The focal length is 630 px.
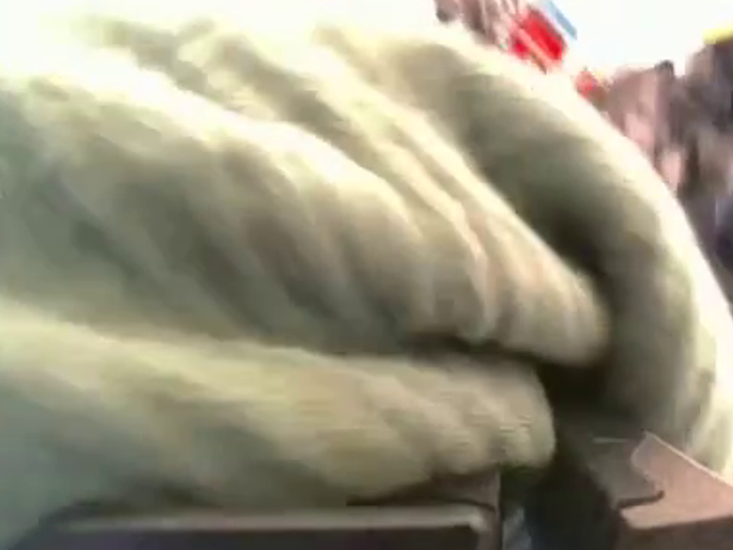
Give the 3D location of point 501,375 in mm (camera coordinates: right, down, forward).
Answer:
(16, 12, 72)

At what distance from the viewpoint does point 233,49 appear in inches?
2.92

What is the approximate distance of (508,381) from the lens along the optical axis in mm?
71

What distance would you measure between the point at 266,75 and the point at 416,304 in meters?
0.03

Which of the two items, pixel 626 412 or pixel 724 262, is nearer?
pixel 626 412

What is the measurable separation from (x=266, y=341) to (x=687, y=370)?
5.3cm

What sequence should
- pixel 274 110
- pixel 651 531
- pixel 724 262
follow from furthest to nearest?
pixel 724 262 > pixel 274 110 > pixel 651 531

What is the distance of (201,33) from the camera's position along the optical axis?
75mm

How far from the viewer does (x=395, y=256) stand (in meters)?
0.07

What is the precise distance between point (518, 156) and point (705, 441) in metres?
0.04

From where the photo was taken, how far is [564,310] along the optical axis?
74 millimetres

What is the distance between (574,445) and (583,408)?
0.42 inches

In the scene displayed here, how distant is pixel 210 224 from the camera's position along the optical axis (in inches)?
2.49

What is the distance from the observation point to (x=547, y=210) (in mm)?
79

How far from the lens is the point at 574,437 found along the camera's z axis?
7.2 cm

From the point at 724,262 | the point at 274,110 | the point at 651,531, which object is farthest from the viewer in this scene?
the point at 724,262

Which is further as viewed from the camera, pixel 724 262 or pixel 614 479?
pixel 724 262

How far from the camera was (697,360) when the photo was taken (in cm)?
7.7

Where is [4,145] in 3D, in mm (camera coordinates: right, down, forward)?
(-34, -12, 63)

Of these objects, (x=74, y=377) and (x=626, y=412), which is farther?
(x=626, y=412)

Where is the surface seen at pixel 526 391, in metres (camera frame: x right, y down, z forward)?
(0.019, 0.014, 0.072)

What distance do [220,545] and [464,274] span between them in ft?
0.13
